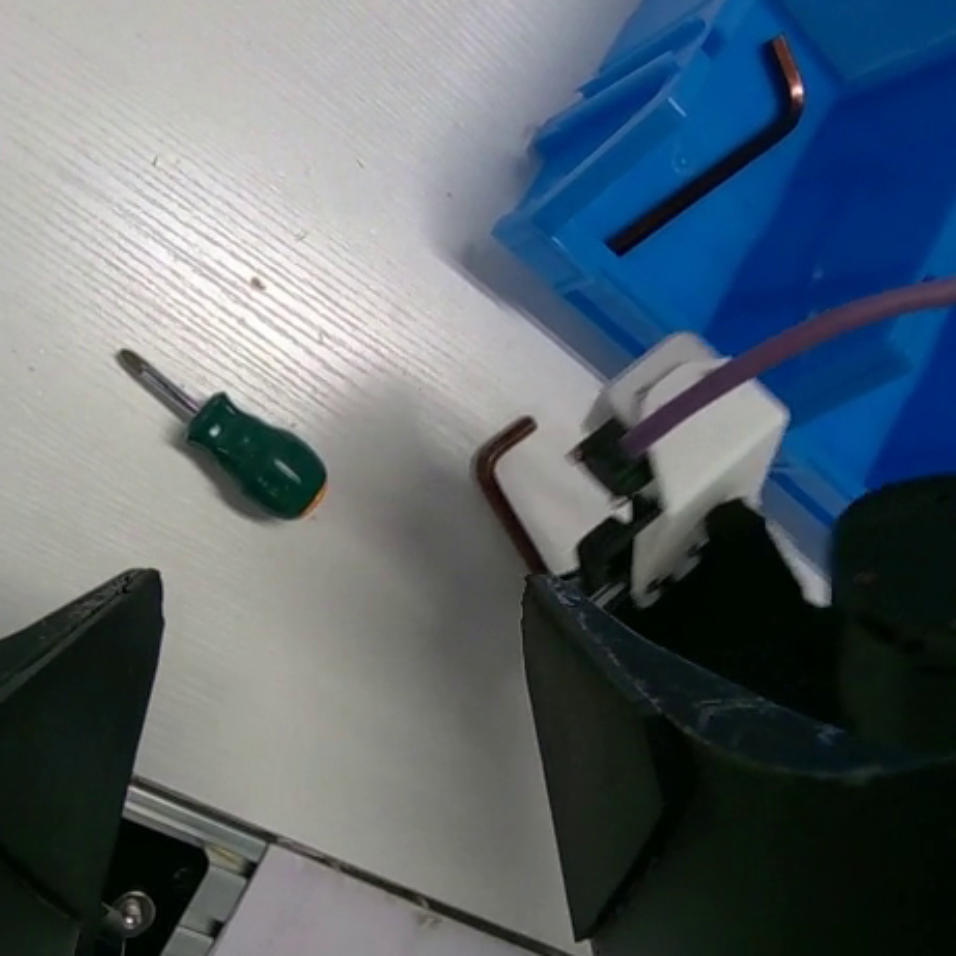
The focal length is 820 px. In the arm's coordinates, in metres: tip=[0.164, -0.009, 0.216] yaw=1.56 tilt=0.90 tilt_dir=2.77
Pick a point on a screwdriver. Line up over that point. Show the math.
Screwdriver: at (274, 469)
Going straight down, the gripper lands at: (160, 510)
Offset right in the image: about 0.042 m
Offset up in the image: about 0.017 m
Image right, in the arm's axes = (cos(yaw), sin(yaw)) = (cos(1.56), sin(1.56)) = (0.011, 1.000)
Image up, in the arm's axes = (-sin(yaw), cos(yaw)) = (-1.000, 0.011)
Move = offset right * image right + offset up * image up = 0.042 * (0.011, 1.000) + 0.017 * (-1.000, 0.011) = (-0.017, 0.042) m
Target = tip + move = (0.164, -0.009) + (-0.017, 0.042) = (0.147, 0.033) m
Length of the move = sqrt((-0.017)^2 + 0.042^2) = 0.045 m
Lined up to begin with (within 0.02 m)? 0.045 >= 0.02, so no
